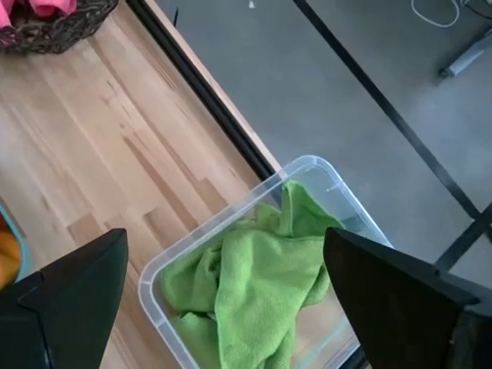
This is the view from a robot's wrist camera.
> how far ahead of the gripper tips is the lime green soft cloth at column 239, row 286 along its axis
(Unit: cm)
22.0
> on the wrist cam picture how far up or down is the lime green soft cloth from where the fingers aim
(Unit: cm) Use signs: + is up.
-18.6
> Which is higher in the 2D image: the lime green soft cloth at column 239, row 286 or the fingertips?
the fingertips
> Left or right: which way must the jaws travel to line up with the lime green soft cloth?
right
